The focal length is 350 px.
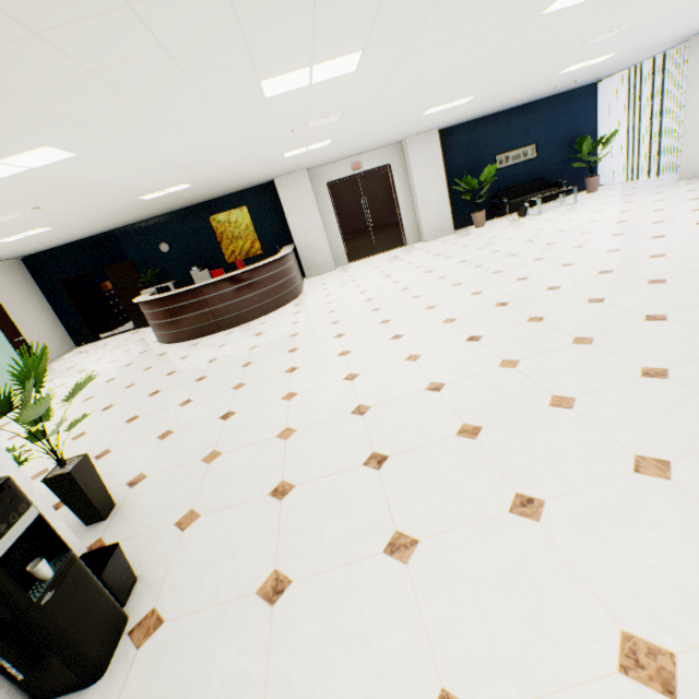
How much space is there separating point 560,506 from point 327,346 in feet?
12.1

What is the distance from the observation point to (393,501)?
2.28 m

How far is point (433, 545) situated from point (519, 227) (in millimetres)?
9320

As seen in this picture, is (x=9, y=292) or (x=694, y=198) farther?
(x=9, y=292)

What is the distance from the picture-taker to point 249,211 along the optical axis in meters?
10.7

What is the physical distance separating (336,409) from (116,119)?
3267mm

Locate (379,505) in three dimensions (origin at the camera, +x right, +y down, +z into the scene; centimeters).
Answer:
(20, 102, 228)

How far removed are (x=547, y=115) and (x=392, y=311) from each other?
986 centimetres

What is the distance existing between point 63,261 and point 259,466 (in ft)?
37.9

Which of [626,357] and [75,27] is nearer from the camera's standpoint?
[75,27]

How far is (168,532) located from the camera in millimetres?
2594

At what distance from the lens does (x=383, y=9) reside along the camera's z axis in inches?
102

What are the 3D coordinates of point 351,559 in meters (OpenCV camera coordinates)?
(0.01, 1.20, 1.99)

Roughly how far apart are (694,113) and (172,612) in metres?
13.1

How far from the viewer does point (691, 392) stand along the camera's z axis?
241 centimetres

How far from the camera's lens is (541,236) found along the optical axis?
25.1 feet

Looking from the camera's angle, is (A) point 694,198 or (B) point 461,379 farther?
(A) point 694,198

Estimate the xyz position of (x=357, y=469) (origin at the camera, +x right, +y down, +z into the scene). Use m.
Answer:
(0.06, 0.91, 2.65)

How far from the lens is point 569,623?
1460 mm

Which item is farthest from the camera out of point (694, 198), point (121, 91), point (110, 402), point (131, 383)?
point (694, 198)

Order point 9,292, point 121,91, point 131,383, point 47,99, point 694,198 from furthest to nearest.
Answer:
point 9,292 > point 694,198 > point 131,383 > point 121,91 > point 47,99

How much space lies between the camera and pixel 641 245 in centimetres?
538

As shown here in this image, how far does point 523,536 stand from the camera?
1.84 meters
